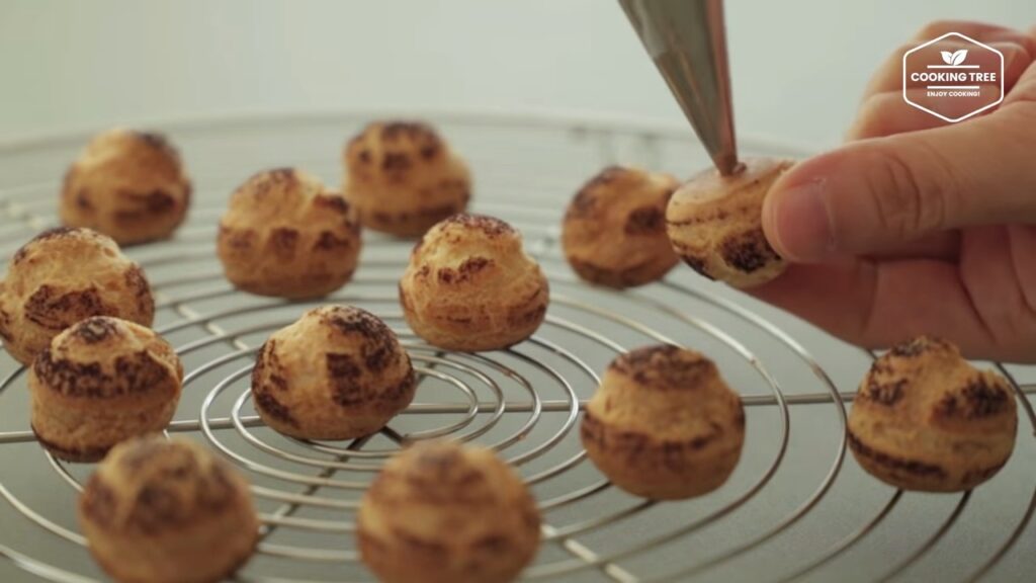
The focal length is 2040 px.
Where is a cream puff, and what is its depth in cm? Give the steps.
Position in the image: (932, 419)
Opposite edges: (853, 405), (1017, 431)
Apparent span = sqrt((1017 - 853)^2 + (431 - 405)^2) = 166 px
Actual span: about 3.0 cm
Depth = focal length * actual span / apparent span = 2040 * 3.0 / 166 = 36.9 cm
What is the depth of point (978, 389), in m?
0.367
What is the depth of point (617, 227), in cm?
46.3
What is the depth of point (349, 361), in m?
0.384
